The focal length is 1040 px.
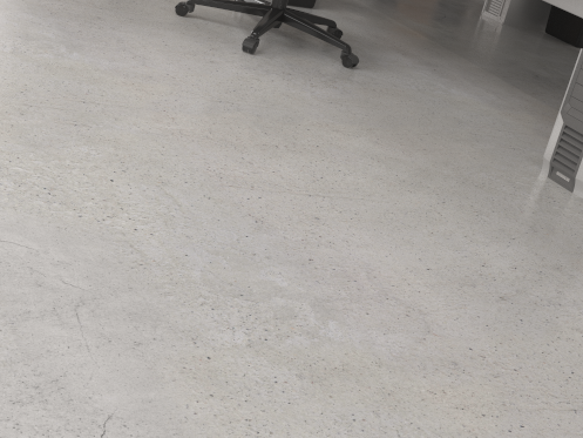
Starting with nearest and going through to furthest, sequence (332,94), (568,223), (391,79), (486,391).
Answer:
1. (486,391)
2. (568,223)
3. (332,94)
4. (391,79)

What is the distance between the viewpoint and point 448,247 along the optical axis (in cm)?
274

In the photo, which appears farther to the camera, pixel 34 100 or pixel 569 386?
pixel 34 100

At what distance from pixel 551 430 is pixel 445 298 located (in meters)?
0.49

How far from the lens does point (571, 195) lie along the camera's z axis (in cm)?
343

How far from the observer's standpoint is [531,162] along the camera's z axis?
12.0ft

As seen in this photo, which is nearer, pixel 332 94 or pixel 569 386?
pixel 569 386

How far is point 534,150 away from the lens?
3.81m

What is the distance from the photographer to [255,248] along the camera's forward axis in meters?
2.43

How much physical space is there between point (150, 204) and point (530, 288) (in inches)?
38.2

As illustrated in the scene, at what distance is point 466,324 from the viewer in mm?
2352

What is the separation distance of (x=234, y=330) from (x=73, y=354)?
13.4 inches

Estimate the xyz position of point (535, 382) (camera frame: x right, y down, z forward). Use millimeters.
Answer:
(508, 336, 2192)

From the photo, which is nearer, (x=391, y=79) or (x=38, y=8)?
(x=38, y=8)

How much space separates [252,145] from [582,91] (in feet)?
3.77

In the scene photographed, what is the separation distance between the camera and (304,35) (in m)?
4.55

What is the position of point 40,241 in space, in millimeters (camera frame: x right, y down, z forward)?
(-520, 43, 2201)

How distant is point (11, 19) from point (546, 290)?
2.08 m

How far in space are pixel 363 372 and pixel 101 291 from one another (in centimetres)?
53

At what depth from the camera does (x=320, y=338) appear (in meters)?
2.13

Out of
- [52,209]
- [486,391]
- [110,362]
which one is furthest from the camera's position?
[52,209]

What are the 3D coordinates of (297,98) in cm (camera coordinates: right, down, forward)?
(2, -42, 364)

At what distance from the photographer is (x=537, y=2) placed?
247 inches
